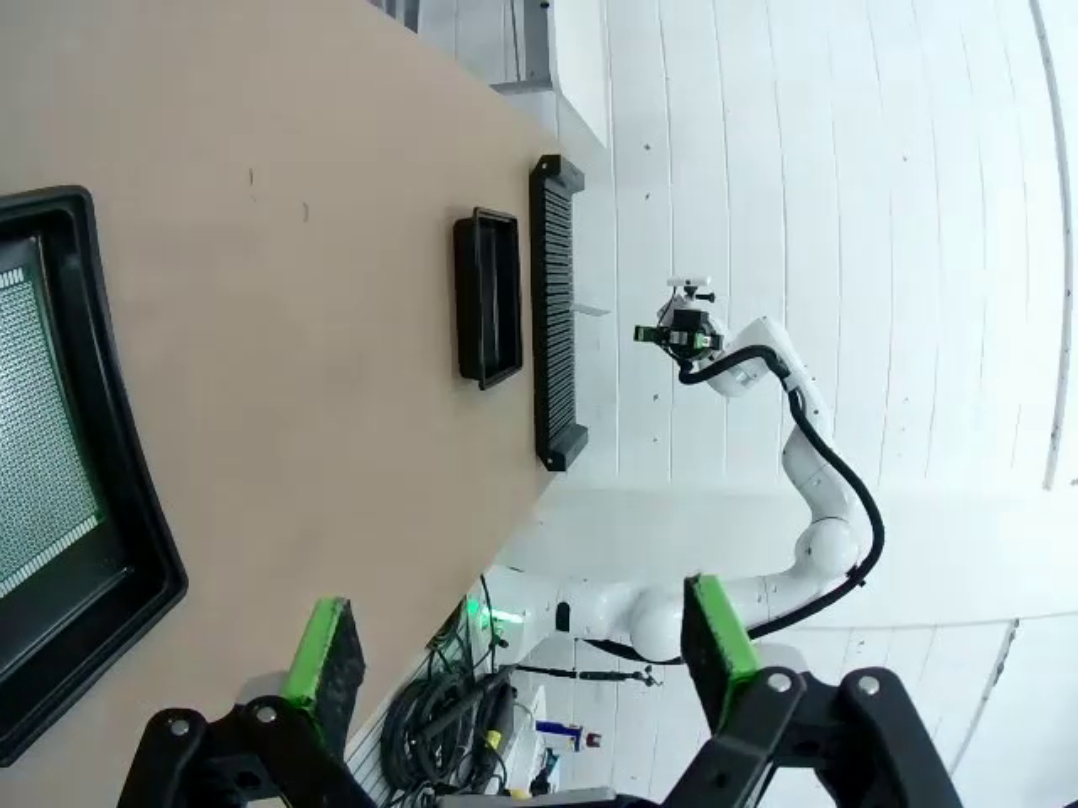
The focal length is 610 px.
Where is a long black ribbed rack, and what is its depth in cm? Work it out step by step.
Position in the image: (556, 177)
Edge pixels: (556, 155), (560, 470)
Span in pixels = sqrt((560 - 556)^2 + (470 - 155)^2) = 315 px
Physical span: about 47.2 cm
Depth = focal length * physical span / span in pixels = 610 * 47.2 / 315 = 91.4 cm
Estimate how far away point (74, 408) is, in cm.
21.0
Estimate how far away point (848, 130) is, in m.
1.724
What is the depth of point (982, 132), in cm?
156.2
